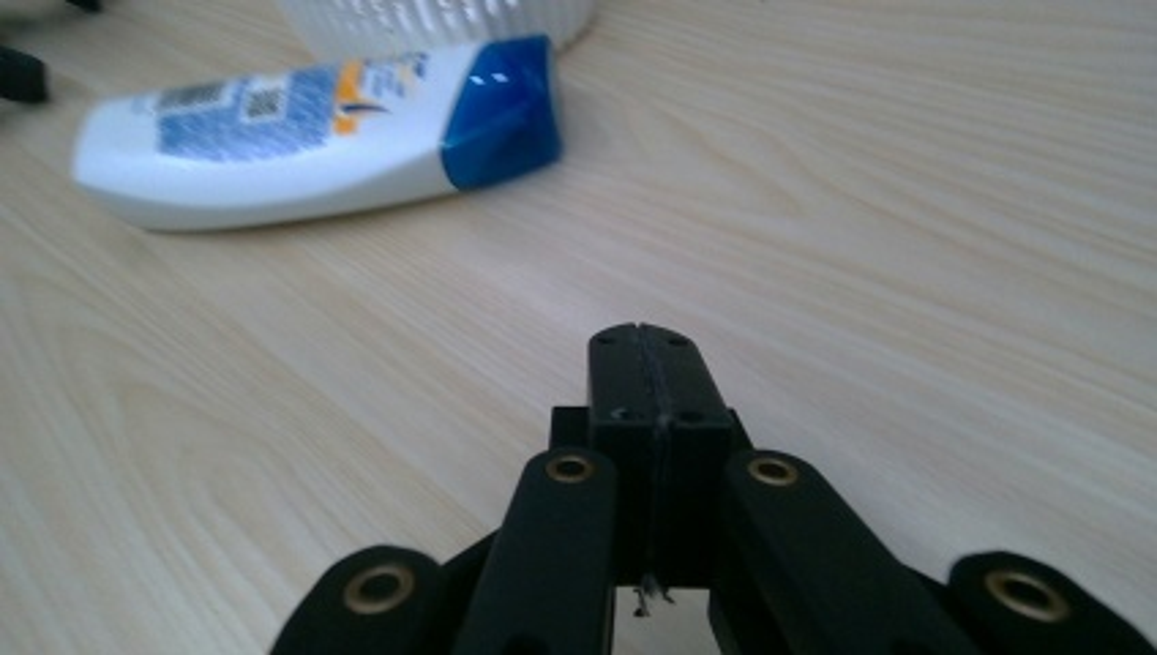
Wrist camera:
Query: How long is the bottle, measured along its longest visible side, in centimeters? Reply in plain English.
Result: Maybe 16.7 cm.
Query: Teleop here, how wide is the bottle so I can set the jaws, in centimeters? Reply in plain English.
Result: I'd put it at 5.1 cm.
